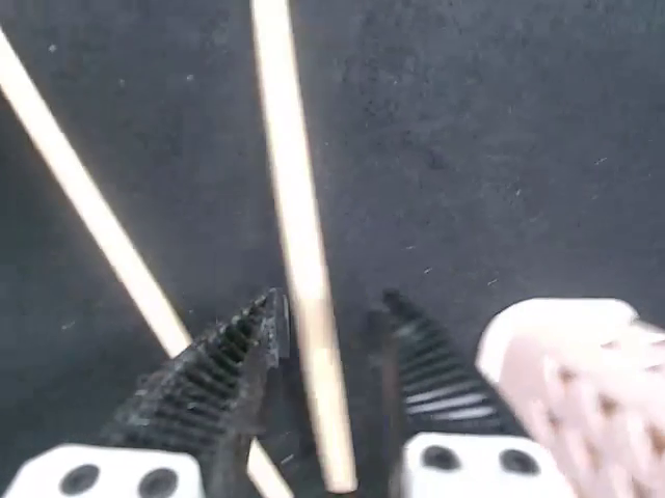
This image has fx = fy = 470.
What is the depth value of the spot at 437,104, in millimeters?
It's about 148 mm away.
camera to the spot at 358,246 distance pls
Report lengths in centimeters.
I'd say 15.2 cm.
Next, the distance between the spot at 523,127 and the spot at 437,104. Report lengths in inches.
About 1.3 in.
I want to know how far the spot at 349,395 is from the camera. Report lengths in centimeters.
Estimated at 16.7 cm.
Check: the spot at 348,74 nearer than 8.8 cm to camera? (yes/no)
No.
